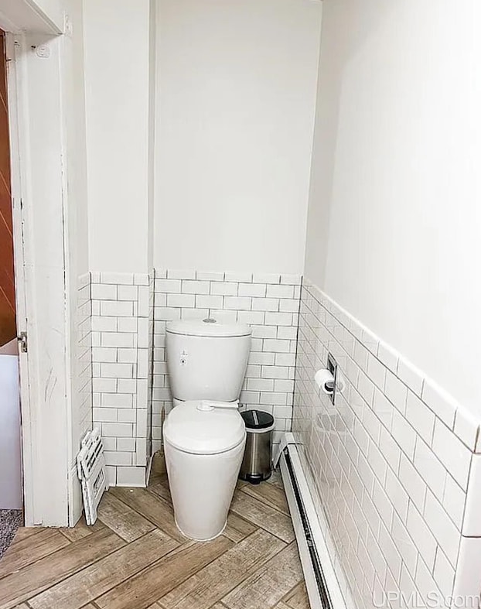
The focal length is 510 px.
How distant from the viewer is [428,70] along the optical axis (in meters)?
1.15

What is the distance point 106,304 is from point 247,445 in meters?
0.99

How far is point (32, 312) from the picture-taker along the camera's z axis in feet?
6.60

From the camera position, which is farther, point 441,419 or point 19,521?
point 19,521

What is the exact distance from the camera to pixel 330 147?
212cm

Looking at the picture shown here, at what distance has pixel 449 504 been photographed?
966 mm

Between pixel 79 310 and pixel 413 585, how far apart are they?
1.61 metres

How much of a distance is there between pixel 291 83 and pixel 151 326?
135 cm

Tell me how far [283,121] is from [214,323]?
3.40ft

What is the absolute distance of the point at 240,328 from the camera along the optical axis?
2490 mm

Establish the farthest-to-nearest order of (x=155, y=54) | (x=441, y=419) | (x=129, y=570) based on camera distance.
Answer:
(x=155, y=54), (x=129, y=570), (x=441, y=419)

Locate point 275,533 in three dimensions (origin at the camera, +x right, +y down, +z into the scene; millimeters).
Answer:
(154, 998, 2233)

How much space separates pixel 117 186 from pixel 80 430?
3.57 feet

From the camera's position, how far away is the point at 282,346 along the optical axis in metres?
2.71

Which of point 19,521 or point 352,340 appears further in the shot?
point 19,521

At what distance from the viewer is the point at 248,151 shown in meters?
2.51

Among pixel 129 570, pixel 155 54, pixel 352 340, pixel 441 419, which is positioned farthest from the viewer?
pixel 155 54

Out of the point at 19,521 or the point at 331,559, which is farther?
the point at 19,521

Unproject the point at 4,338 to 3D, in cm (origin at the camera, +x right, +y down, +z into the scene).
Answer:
(-141, 20, 306)

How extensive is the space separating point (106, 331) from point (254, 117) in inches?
49.0

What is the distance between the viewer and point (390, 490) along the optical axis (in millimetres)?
1271

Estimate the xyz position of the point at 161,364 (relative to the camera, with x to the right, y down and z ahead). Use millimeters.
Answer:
(-413, 315, 2677)

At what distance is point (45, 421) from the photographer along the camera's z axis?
2.10m
